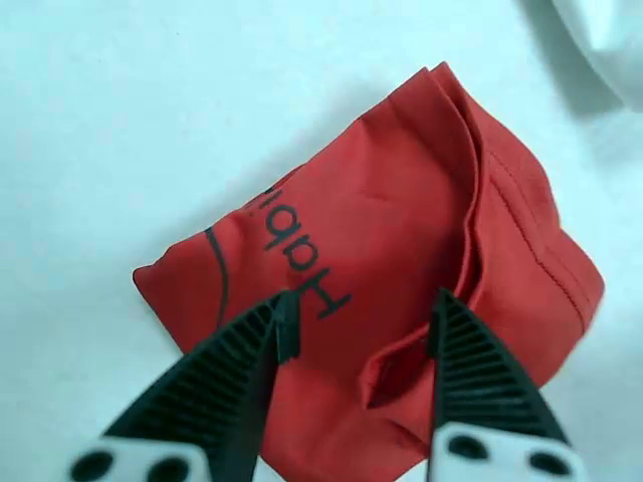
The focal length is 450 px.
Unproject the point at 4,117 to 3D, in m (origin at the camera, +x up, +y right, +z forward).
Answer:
(0.059, -0.153, 0.219)

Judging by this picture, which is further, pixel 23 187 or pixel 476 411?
pixel 23 187

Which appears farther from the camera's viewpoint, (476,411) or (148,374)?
(148,374)

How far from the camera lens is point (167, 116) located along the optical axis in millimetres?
215

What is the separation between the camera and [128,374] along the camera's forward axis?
227 millimetres

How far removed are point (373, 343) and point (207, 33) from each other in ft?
0.519

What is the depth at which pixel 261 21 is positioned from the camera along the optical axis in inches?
8.23

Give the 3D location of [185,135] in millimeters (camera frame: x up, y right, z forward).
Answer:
(50, -64, 215)

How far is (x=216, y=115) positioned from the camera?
0.701ft

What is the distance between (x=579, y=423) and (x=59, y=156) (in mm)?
280

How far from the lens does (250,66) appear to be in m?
0.211

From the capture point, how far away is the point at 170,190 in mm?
218

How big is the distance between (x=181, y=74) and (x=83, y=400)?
0.549 feet

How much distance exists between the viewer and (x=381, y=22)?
0.677 feet

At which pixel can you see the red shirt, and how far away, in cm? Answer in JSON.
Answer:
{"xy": [382, 231], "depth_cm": 18.4}

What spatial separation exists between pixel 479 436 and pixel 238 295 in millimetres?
129

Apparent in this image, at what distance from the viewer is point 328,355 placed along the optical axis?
0.190 metres

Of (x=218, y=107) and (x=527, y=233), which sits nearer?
(x=527, y=233)
